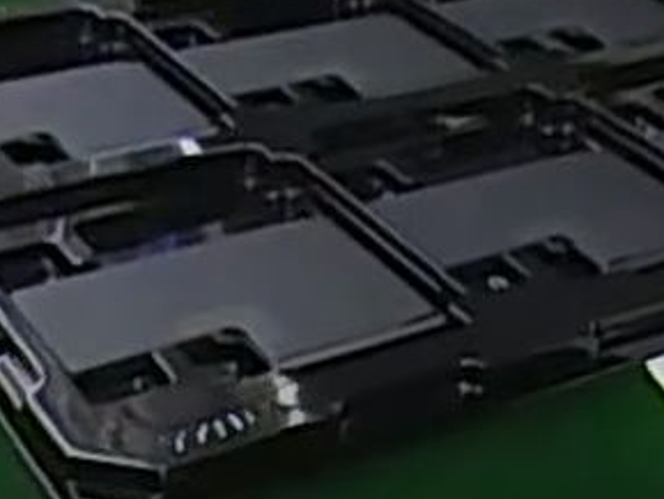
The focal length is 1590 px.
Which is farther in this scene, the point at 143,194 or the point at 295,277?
the point at 143,194

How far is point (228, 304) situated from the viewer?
418 millimetres

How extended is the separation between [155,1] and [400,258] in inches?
8.07

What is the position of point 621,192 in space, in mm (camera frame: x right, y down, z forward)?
(89, -18, 486)

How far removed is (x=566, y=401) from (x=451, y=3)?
0.885ft

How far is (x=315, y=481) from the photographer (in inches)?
14.32

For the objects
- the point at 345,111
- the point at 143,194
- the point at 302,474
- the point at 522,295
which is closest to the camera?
the point at 302,474

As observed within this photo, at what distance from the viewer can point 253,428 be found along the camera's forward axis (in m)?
0.366

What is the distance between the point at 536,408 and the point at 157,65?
223 millimetres

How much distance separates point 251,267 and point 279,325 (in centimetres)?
3.2

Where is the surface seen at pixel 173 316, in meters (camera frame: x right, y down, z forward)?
(-0.040, 0.017, 0.418)

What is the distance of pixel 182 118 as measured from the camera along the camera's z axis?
1.730ft

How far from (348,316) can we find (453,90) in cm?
15.3

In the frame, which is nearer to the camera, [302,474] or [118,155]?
[302,474]

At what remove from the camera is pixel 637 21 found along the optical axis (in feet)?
2.031

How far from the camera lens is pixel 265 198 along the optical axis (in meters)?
0.486

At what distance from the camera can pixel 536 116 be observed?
0.534 m

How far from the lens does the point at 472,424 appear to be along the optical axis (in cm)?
38.0

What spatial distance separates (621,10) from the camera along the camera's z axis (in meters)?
0.635

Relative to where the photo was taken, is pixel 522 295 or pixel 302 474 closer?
pixel 302 474

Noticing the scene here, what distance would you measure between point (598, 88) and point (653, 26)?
6.8 cm

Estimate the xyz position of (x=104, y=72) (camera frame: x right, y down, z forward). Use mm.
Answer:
(-77, -61, 560)

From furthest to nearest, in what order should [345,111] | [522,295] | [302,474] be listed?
[345,111] → [522,295] → [302,474]
